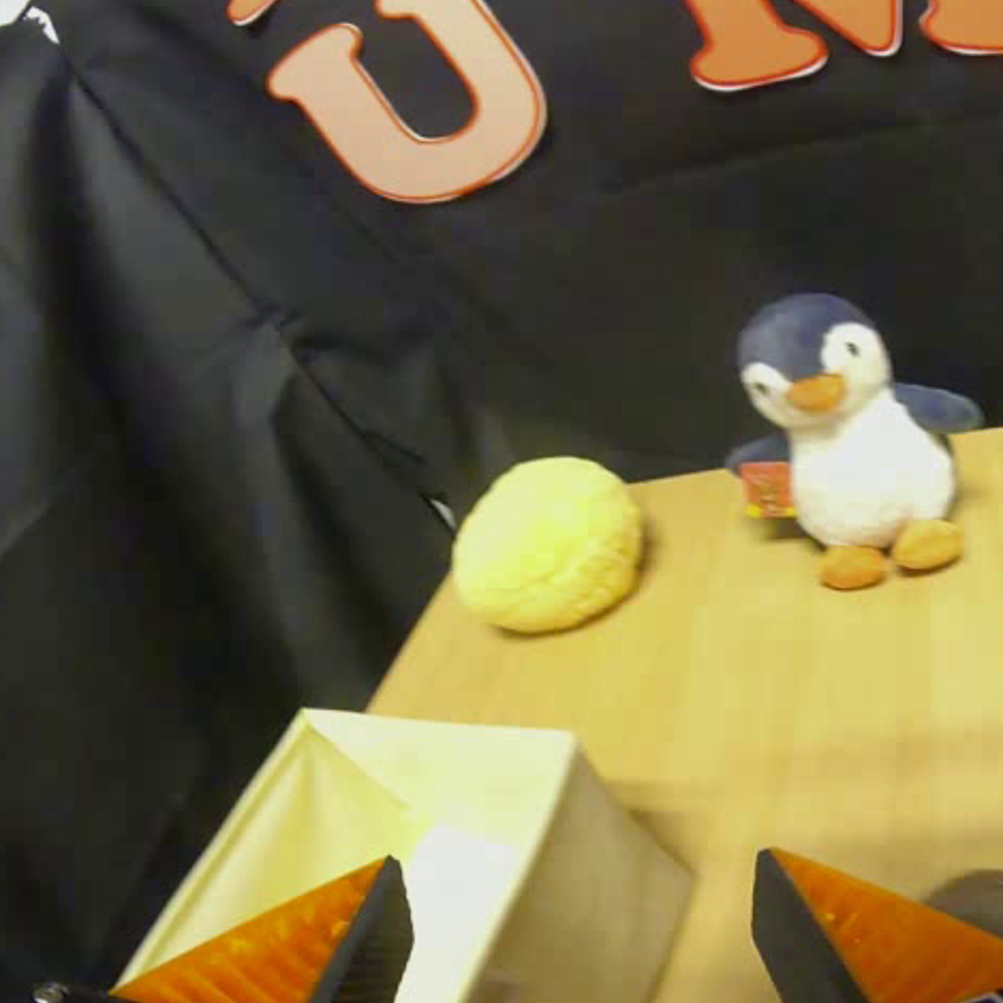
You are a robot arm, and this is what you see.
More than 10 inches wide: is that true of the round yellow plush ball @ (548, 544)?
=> nope
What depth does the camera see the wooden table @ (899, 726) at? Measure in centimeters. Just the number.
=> 38.7
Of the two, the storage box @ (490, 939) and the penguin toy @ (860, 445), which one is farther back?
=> penguin toy
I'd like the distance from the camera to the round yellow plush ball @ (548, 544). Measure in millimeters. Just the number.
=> 533
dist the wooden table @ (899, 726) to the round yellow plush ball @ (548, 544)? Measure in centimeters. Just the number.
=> 29.3
